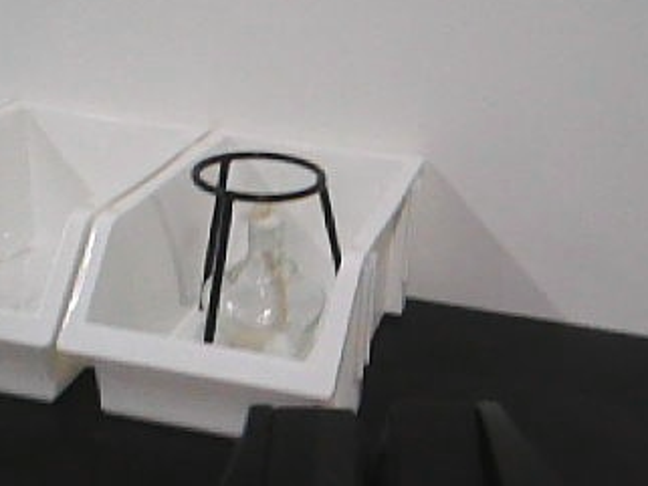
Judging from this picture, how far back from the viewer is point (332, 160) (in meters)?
0.70

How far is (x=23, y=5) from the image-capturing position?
729 millimetres

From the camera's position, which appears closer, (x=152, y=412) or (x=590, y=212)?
(x=152, y=412)

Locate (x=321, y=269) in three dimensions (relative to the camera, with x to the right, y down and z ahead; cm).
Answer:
(-0.1, 1.6, 62.8)

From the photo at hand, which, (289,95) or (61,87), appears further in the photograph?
(61,87)

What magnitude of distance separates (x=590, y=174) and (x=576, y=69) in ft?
0.24

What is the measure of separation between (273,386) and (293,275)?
0.398 feet

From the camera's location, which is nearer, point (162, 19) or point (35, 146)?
point (162, 19)

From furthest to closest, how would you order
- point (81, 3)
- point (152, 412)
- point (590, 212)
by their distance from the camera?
point (81, 3) → point (590, 212) → point (152, 412)

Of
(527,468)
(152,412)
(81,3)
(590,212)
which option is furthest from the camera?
(81,3)

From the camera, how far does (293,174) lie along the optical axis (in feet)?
2.04

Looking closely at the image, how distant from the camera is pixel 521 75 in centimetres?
65.0

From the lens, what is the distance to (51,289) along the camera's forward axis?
0.55m

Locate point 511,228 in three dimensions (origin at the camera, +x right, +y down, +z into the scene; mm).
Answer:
(132, -10, 693)

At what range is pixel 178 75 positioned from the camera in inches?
28.27

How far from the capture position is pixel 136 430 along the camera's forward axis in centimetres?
56.5

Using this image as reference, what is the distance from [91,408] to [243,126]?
0.782 feet

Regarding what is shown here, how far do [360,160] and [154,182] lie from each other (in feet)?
0.49

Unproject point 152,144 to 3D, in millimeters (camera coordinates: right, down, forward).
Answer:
(-124, -72, 730)

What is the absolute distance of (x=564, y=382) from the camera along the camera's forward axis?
0.63m

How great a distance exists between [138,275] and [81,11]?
0.23 m

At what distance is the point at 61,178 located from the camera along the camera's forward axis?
0.76 m

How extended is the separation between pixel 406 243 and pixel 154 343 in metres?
0.23
